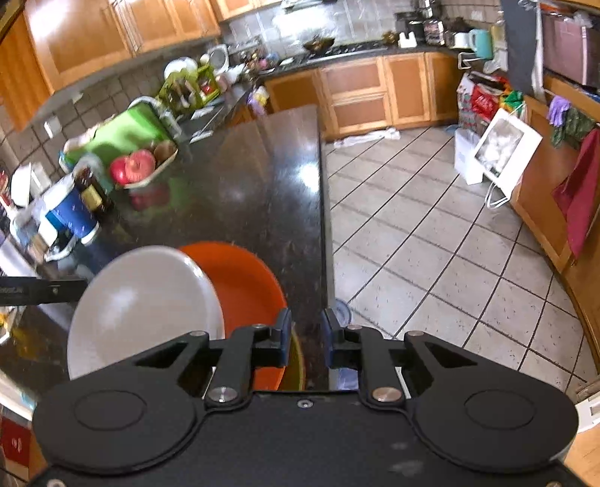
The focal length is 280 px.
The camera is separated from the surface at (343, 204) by six feet.
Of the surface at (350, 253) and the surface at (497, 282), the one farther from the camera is the surface at (350, 253).
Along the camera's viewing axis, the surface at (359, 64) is seven feet out.
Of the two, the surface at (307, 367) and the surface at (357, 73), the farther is the surface at (357, 73).
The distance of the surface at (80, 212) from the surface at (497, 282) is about five feet.
